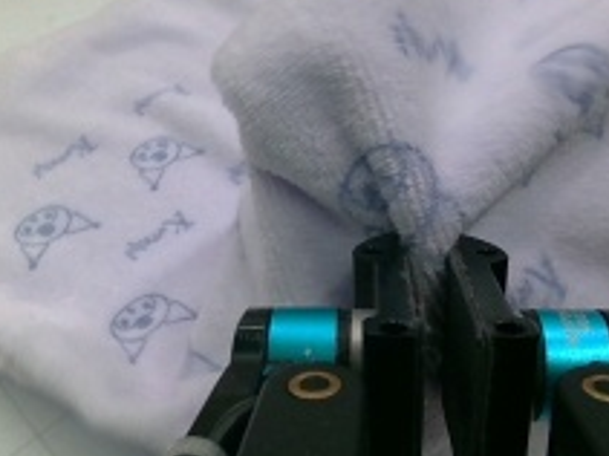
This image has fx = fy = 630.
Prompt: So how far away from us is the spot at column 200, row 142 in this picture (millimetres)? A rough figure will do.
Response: 271

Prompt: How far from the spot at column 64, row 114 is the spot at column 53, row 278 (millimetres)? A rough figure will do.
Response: 90

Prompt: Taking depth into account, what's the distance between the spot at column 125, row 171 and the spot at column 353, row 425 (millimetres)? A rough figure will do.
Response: 216

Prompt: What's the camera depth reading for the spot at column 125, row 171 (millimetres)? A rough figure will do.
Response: 261

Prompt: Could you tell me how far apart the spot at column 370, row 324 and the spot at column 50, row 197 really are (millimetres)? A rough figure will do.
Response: 203

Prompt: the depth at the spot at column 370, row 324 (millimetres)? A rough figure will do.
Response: 80

